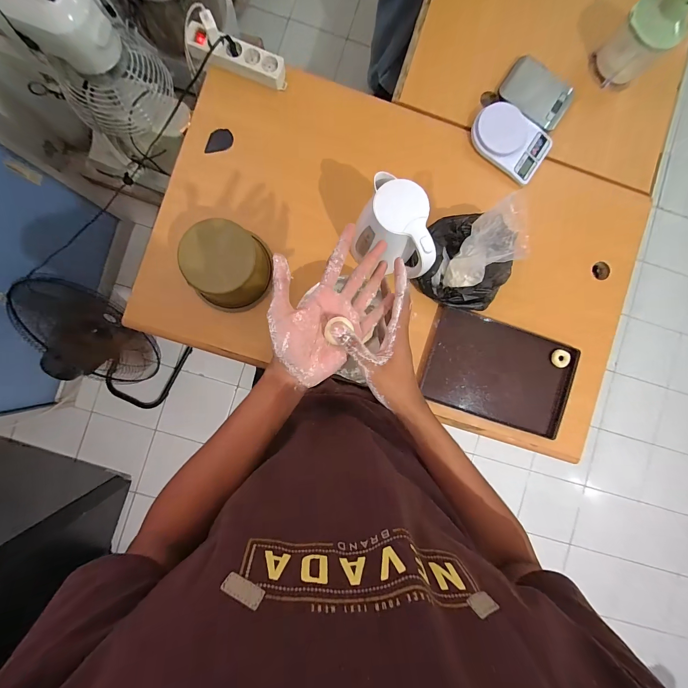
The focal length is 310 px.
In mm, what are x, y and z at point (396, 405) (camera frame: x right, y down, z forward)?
(59, 70, 347)

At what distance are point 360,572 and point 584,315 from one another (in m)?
0.91

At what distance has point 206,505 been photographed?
1.079 feet

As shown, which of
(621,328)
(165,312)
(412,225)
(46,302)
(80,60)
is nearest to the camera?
(412,225)

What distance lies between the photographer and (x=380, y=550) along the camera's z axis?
21.7 centimetres

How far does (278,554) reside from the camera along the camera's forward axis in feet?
0.70

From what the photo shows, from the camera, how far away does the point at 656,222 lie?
5.324 ft

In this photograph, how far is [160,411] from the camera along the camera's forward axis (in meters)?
1.42

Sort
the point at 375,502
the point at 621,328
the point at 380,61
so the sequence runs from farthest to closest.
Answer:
the point at 621,328, the point at 380,61, the point at 375,502

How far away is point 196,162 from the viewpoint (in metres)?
0.74

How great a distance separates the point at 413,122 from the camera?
2.543 ft

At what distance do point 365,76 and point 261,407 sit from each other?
1.87 metres

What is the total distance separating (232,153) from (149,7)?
0.83 metres

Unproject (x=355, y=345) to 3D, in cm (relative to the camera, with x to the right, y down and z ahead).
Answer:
(1.2, 0.2, 33.2)

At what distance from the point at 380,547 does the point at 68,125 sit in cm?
200.5

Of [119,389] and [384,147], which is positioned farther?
[119,389]

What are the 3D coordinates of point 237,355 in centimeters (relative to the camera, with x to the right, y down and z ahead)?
(-26.6, 3.0, 76.5)

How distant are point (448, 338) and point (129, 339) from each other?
118.2 cm

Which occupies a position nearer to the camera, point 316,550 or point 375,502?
point 316,550

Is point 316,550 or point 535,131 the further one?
point 535,131

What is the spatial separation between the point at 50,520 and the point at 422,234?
1.43m

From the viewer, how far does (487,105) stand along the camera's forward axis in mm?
765

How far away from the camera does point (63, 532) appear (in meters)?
1.03
